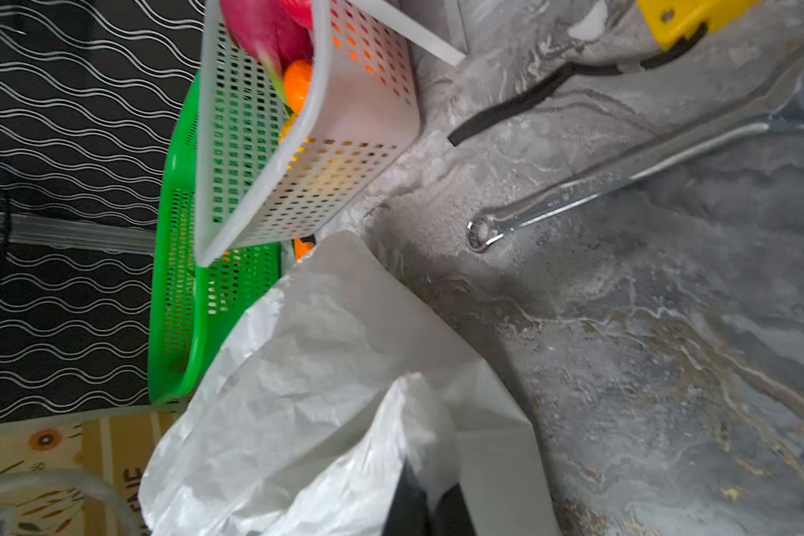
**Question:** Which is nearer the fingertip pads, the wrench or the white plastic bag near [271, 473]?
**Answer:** white plastic bag

